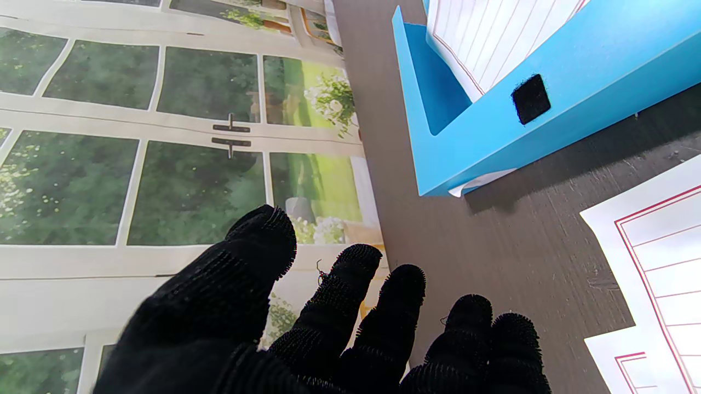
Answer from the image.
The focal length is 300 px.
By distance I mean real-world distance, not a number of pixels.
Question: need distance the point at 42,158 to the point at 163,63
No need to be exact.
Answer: 28 cm

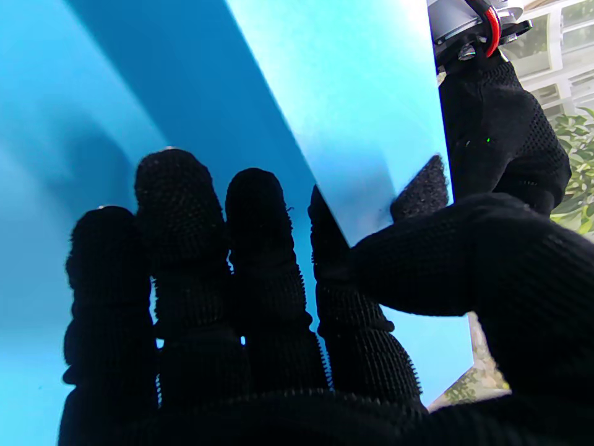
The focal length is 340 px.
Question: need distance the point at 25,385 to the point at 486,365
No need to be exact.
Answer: 50 cm

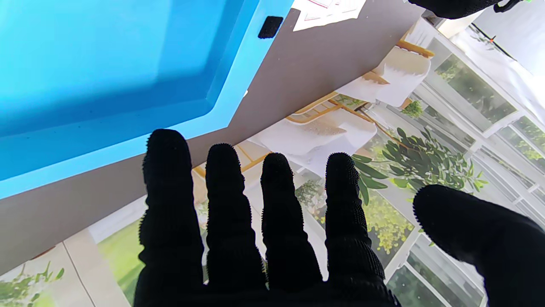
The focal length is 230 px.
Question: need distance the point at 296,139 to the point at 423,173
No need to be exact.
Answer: 36 cm

